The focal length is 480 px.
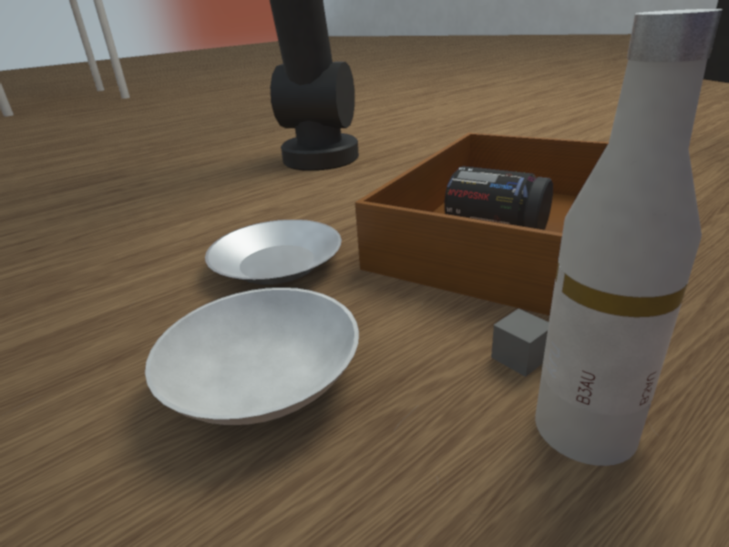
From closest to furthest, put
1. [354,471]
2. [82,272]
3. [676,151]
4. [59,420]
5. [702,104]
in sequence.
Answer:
[676,151]
[354,471]
[59,420]
[82,272]
[702,104]

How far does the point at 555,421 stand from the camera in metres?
0.282

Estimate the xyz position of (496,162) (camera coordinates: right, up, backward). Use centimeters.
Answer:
(18.6, 15.7, -67.9)

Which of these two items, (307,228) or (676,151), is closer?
(676,151)

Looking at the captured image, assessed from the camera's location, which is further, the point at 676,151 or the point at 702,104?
the point at 702,104

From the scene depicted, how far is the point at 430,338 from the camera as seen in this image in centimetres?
39.3

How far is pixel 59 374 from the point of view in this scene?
1.258ft

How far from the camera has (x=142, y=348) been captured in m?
0.406

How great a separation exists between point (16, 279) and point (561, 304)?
56.8 centimetres

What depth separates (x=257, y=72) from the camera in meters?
2.321

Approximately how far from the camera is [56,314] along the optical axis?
46.4 cm

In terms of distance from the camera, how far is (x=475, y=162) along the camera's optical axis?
69.5 cm

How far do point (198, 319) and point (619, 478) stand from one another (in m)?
0.310

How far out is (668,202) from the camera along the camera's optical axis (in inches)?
8.18

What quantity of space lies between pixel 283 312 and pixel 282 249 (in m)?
0.160

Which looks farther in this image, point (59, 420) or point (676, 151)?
point (59, 420)

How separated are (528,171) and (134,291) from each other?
0.516 m

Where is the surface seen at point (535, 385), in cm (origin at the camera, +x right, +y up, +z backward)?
(12.1, -7.9, -33.9)

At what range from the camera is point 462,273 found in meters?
0.439

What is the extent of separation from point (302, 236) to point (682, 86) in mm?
421

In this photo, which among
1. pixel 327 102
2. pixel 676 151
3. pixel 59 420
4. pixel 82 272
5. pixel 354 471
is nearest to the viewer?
pixel 676 151

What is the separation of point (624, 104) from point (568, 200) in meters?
0.451

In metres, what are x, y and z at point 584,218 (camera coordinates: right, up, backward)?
(0.105, 0.026, -0.228)
